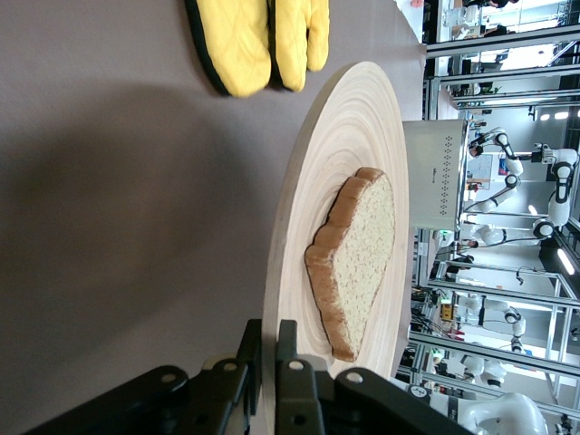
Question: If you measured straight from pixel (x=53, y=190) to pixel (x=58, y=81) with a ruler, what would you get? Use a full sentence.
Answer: The actual distance between pixel (x=53, y=190) and pixel (x=58, y=81) is close to 56 millimetres.

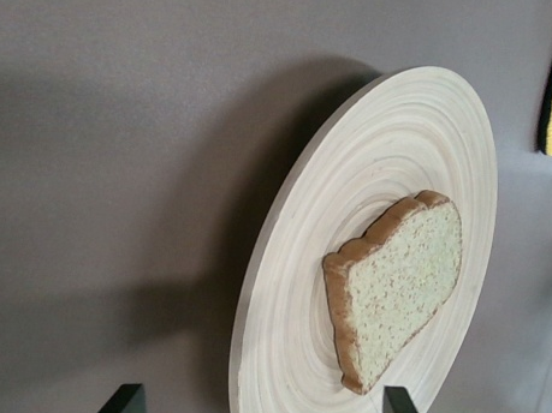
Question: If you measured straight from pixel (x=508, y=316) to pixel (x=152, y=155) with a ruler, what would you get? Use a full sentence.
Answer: The actual distance between pixel (x=508, y=316) and pixel (x=152, y=155) is close to 683 millimetres.

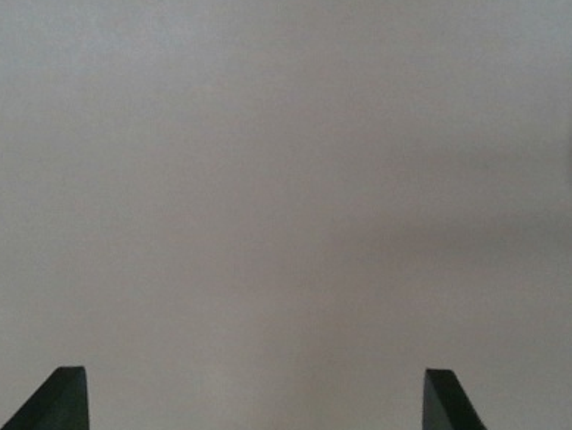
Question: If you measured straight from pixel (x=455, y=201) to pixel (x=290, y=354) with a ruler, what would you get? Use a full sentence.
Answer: The actual distance between pixel (x=455, y=201) and pixel (x=290, y=354) is close to 264 millimetres.

